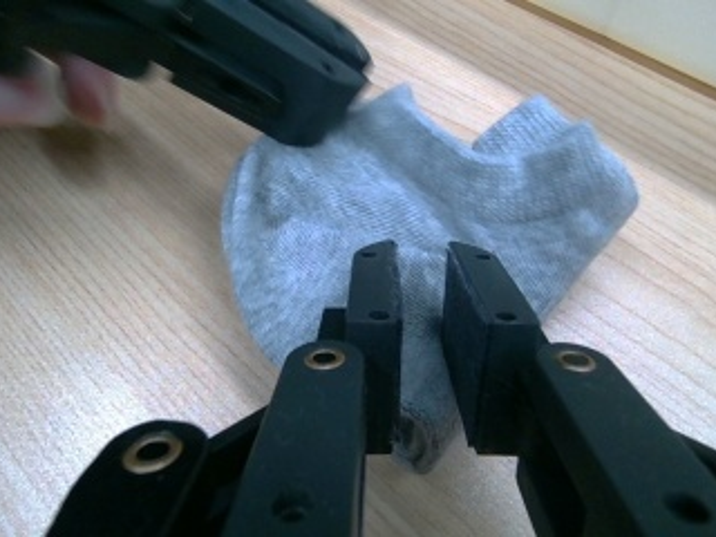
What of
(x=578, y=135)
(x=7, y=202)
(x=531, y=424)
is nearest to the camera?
(x=531, y=424)

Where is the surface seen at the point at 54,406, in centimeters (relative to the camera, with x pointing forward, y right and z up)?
(11.3, -6.9, -3.1)

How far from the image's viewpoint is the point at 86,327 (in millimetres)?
122

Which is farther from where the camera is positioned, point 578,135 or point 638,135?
point 638,135

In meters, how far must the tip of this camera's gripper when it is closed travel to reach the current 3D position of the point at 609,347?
0.048

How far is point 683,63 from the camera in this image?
153 millimetres

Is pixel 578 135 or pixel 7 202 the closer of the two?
pixel 578 135

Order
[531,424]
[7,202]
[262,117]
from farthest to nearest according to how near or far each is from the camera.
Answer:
[7,202] > [262,117] > [531,424]

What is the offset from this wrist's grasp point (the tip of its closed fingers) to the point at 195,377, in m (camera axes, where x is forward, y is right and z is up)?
(0.003, -0.051, -0.019)

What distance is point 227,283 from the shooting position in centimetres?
12.7

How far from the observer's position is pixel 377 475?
0.102 metres

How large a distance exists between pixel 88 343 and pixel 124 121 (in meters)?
0.076

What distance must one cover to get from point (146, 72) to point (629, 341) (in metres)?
0.121

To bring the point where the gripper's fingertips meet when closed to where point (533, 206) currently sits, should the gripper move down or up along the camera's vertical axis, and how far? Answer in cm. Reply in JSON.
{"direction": "up", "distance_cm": 1.8}

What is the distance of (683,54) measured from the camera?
0.493 ft

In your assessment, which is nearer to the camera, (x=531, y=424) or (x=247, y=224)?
(x=531, y=424)

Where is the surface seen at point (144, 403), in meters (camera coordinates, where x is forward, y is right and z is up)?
(0.112, -0.048, -0.031)

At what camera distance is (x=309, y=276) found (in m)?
0.099

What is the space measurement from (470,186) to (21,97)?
0.086m

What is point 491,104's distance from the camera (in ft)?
0.514

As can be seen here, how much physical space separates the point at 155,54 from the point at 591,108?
13.0cm

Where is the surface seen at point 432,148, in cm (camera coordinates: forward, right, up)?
(9.8, 1.5, 2.4)

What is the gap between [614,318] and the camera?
117mm

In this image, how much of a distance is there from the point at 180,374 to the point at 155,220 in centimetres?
4.7

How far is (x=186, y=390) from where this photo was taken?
0.113 metres

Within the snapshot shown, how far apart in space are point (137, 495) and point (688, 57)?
0.611 feet

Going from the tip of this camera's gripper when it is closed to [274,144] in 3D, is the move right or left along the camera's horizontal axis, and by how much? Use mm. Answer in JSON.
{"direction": "left", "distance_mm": 33}
